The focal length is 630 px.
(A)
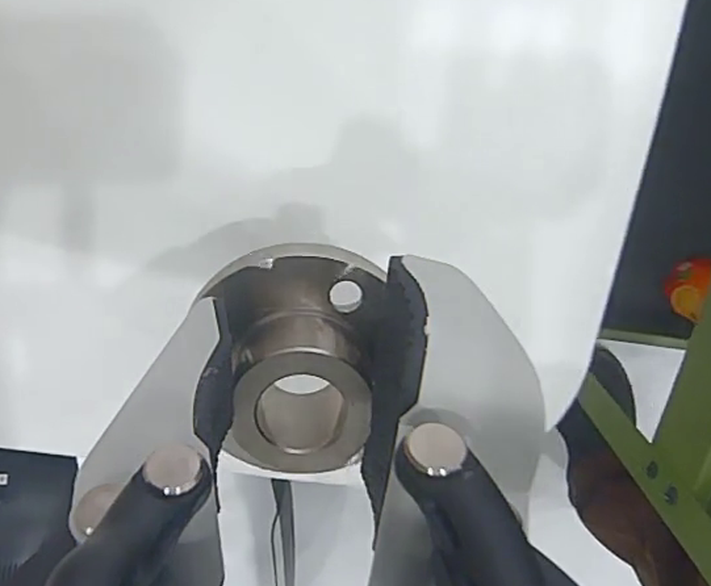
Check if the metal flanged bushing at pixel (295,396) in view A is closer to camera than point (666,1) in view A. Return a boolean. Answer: True
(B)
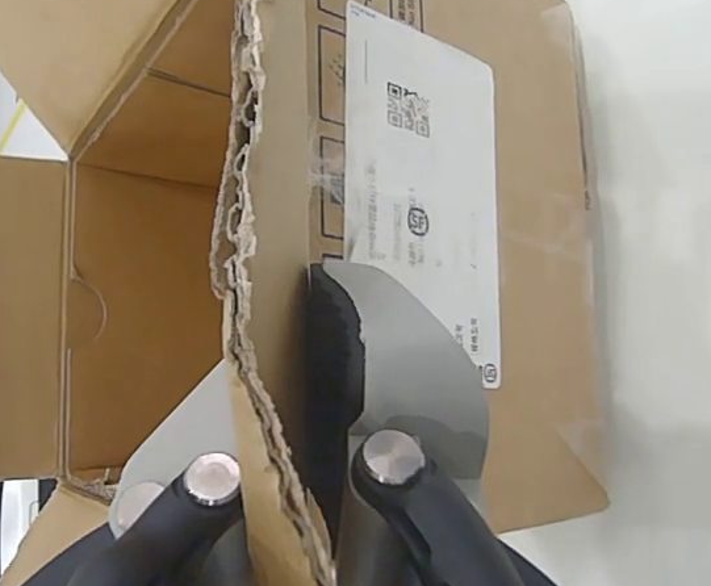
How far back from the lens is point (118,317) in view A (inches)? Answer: 6.8
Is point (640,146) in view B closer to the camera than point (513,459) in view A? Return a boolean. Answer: False
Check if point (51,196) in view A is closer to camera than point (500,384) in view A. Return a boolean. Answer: False
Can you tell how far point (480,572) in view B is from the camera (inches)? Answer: 2.9
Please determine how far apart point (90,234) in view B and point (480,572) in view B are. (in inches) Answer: 15.6
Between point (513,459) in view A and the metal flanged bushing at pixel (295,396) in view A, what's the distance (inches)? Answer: 1.7
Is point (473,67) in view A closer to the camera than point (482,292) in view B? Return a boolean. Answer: True
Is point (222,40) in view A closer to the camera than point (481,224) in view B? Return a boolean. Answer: True
